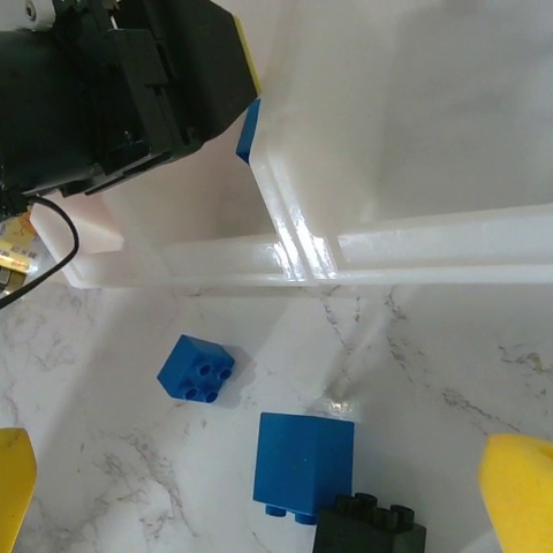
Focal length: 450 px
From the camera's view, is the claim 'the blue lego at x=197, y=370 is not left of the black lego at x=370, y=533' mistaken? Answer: Yes
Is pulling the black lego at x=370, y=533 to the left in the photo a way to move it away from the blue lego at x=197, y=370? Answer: No
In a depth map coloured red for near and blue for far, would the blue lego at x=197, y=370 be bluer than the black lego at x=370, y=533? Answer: Yes
